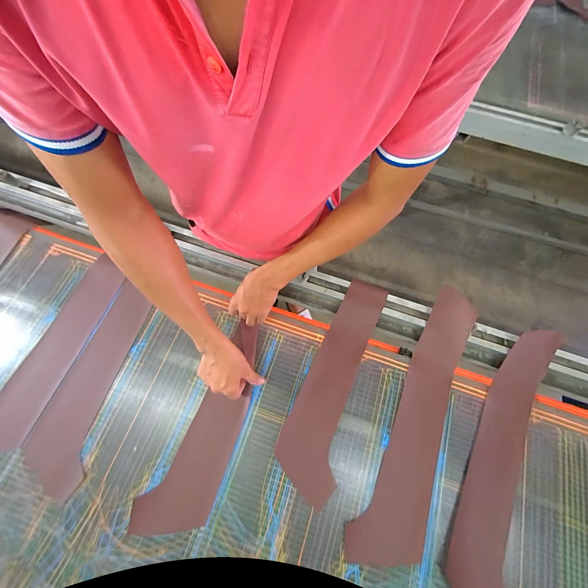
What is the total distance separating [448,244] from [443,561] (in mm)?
1494

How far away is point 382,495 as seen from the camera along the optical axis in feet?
1.600

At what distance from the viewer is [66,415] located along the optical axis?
0.501m

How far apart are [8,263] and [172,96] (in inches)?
28.98

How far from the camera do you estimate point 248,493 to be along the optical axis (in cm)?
47.8

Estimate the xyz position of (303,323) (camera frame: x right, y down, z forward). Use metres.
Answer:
(0.024, 0.070, 0.597)

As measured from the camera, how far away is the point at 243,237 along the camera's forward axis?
43.2 cm

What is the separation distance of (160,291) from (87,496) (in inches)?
17.12

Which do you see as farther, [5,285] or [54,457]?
[5,285]

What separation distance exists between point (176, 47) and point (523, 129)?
1.077 m

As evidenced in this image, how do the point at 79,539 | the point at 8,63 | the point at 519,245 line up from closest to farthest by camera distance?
the point at 8,63, the point at 79,539, the point at 519,245

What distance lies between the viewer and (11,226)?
64.4 centimetres

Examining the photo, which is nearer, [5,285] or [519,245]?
[5,285]

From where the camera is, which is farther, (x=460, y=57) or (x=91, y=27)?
(x=460, y=57)

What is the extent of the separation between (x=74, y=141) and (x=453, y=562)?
811 mm

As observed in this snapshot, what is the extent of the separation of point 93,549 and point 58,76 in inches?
26.73

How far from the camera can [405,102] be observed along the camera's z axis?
220 millimetres

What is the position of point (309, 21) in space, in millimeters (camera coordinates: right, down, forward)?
(10, -172, 158)

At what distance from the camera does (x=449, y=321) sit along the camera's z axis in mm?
542

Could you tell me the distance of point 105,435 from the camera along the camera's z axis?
1.622ft

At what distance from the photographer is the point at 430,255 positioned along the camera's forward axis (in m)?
1.509

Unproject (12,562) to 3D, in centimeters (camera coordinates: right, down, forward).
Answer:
(-47.7, 45.5, 42.3)

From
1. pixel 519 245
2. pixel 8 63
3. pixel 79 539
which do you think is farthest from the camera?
pixel 519 245
